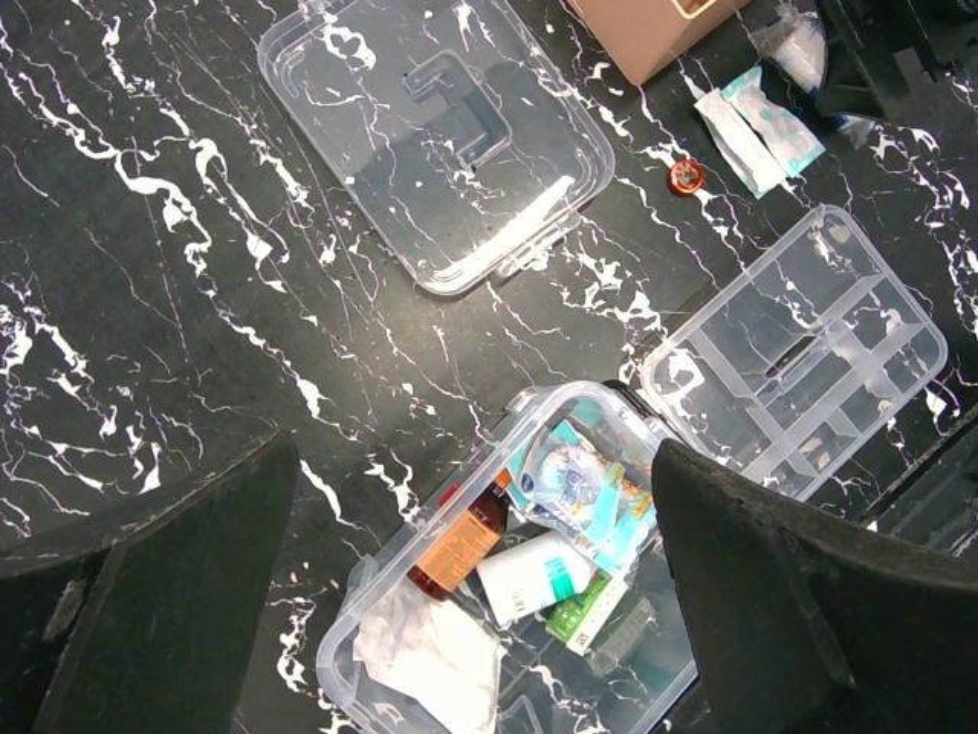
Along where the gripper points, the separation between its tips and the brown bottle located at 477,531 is 90 millimetres.
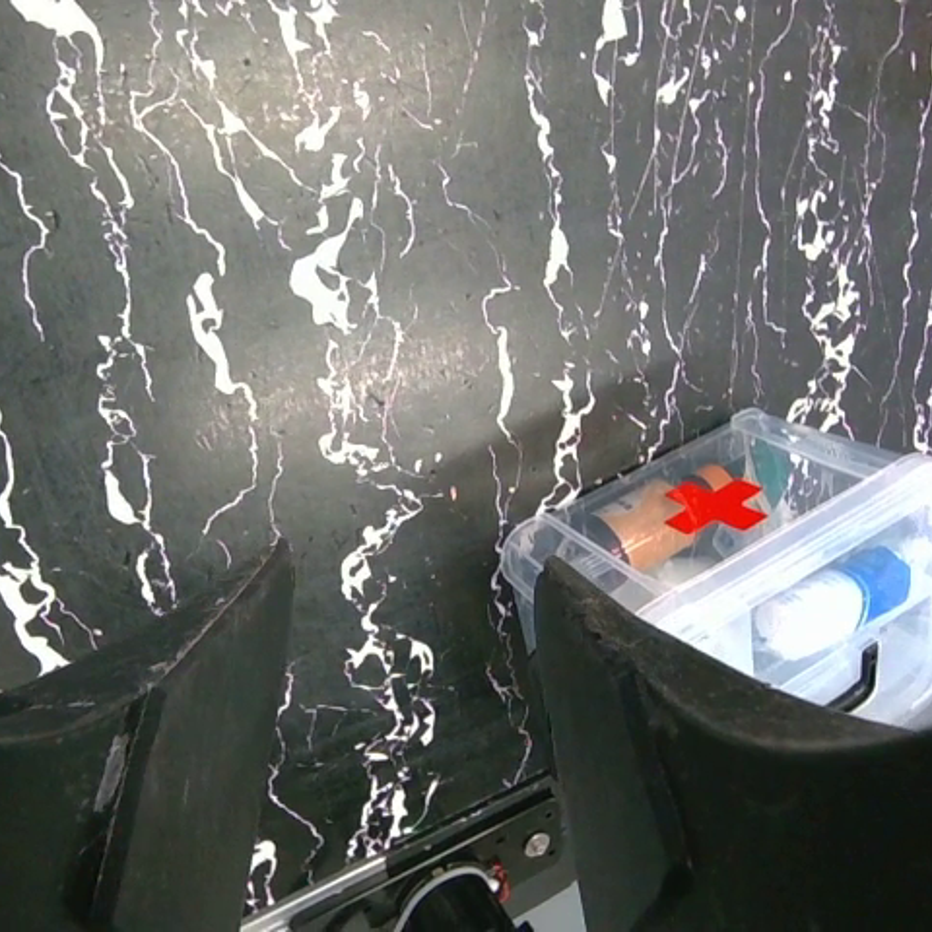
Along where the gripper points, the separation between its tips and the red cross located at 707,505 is 170 millimetres.
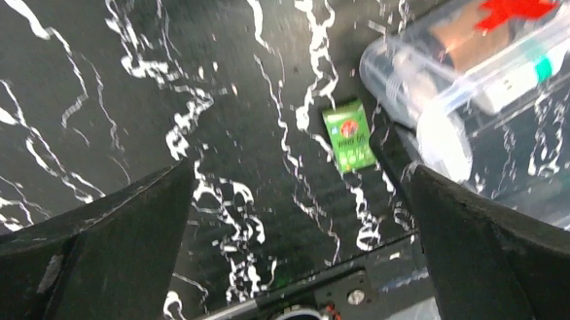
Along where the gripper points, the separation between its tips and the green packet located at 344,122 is 121 millimetres.
